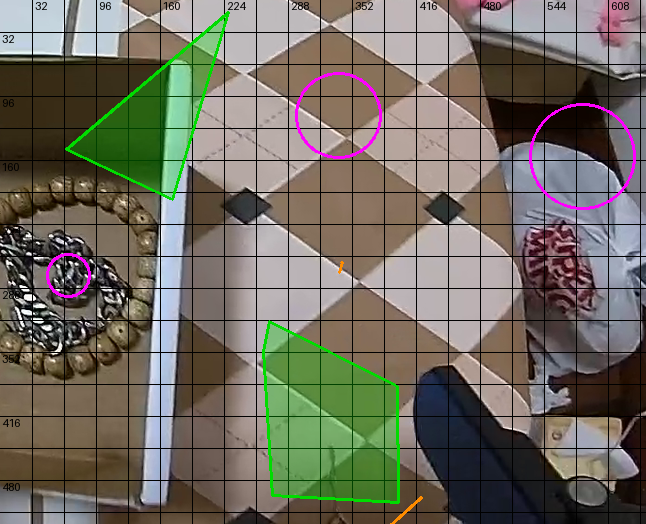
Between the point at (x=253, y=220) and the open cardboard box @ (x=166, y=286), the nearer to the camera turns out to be the open cardboard box @ (x=166, y=286).
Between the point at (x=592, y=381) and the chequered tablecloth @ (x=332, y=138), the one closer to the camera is the chequered tablecloth @ (x=332, y=138).
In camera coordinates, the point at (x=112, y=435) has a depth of 7.2in.
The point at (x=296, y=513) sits 7.6in from the camera.
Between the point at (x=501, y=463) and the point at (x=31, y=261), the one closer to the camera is the point at (x=501, y=463).
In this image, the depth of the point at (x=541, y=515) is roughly 2.9in.
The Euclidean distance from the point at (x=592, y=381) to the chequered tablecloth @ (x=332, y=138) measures 25.8in.
